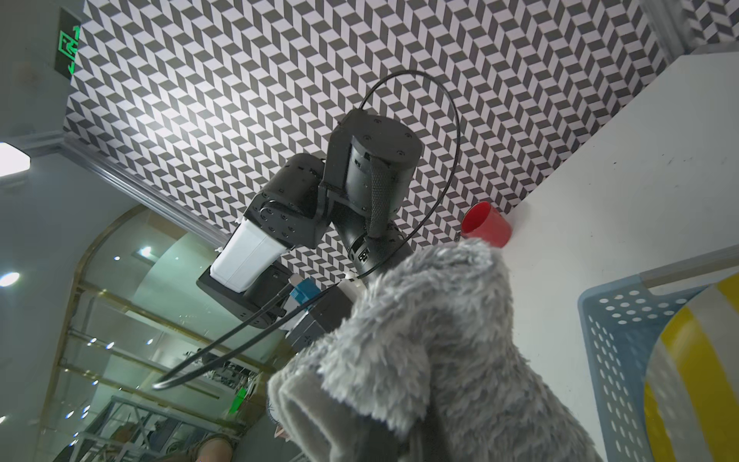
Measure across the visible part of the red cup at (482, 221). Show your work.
Physical size ≈ 11.2 cm
Edge pixels: (464, 216), (512, 230)
Size in the image = √((512 − 464)² + (230 − 216)²) = 50 px
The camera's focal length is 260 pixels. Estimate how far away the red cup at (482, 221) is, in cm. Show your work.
Depth = focal length × physical size ÷ size in the image = 260 × 11.2 ÷ 50 = 58.2 cm
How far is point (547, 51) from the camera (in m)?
0.496
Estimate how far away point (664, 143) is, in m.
0.412
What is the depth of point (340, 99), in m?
0.541
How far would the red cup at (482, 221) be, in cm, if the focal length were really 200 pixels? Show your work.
Depth = focal length × physical size ÷ size in the image = 200 × 11.2 ÷ 50 = 44.8 cm
